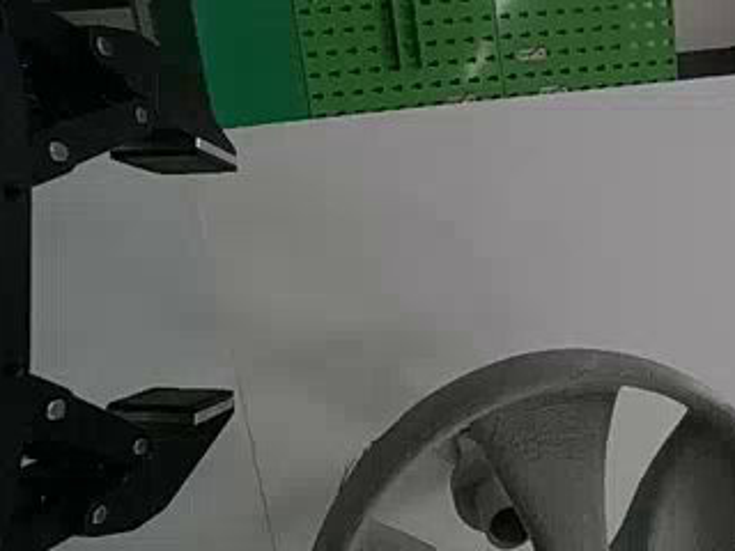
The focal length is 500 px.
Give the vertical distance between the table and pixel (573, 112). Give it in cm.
0cm.
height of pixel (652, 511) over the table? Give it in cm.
18cm.
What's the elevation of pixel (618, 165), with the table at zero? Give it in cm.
0cm.
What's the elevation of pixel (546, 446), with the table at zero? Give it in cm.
20cm.
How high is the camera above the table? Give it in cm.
43cm.
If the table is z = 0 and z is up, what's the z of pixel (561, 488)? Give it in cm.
20cm.
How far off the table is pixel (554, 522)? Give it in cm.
19cm.
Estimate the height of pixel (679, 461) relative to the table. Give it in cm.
18cm.
